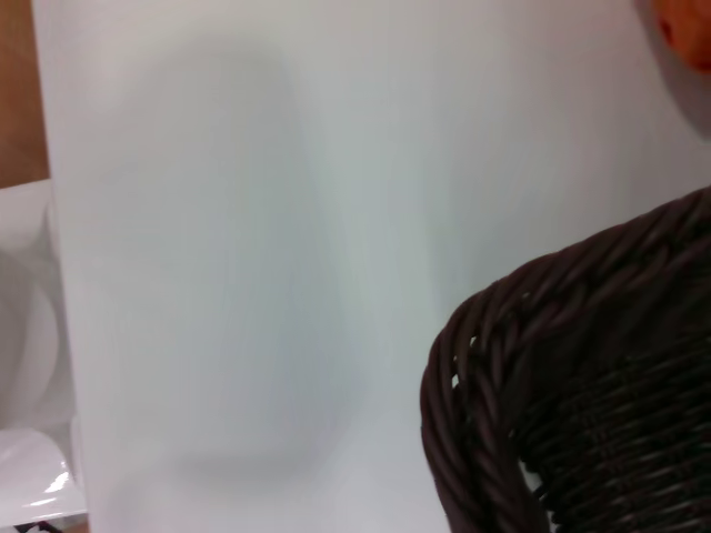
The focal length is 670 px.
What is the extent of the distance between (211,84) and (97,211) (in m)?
0.070

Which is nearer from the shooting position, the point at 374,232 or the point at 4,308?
the point at 374,232

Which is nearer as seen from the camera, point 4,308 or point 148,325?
point 148,325

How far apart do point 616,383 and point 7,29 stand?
1.302m

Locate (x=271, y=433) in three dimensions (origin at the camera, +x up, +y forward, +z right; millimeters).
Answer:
(-64, 260, -35)

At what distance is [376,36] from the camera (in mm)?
279

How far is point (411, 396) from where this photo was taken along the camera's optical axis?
258 mm

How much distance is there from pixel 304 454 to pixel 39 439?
2.102 feet

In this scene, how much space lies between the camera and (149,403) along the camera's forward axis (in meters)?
0.265

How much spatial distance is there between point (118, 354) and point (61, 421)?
1.916ft

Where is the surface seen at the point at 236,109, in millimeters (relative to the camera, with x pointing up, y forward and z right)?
(66, 279, -53)

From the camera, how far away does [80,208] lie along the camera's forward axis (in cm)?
27.8

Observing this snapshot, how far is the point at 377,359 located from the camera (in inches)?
10.28

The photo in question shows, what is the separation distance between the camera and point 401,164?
0.890ft

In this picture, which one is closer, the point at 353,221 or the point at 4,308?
the point at 353,221

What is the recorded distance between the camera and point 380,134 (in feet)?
0.898

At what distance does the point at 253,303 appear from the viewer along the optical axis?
0.268 meters

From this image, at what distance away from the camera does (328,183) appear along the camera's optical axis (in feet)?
0.894

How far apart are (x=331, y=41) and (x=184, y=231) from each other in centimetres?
9.9

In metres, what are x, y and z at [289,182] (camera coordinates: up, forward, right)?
(0.035, 0.273, -0.030)

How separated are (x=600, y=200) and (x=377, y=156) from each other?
3.52 inches
